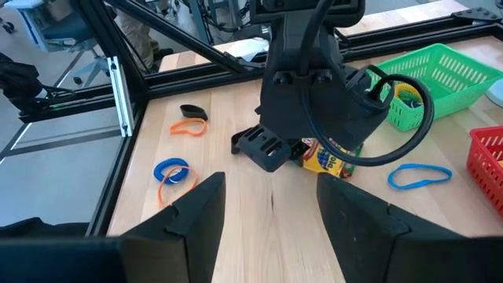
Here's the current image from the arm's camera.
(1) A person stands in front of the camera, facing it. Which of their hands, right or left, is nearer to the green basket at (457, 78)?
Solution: Left
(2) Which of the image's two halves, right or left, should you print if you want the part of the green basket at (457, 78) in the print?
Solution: Right
